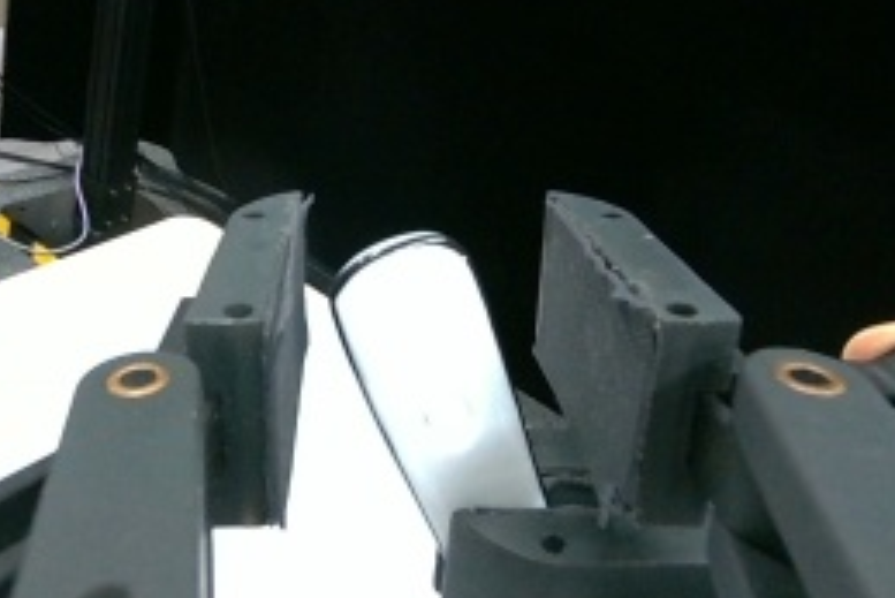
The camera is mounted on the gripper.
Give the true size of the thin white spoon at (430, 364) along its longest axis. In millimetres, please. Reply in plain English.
In real life, the thin white spoon at (430, 364) is about 35 mm long.
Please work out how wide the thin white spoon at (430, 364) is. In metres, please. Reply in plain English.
In reality, the thin white spoon at (430, 364) is 0.016 m wide.
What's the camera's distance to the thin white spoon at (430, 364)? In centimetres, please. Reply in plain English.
The camera sees the thin white spoon at (430, 364) at a depth of 8.9 cm.
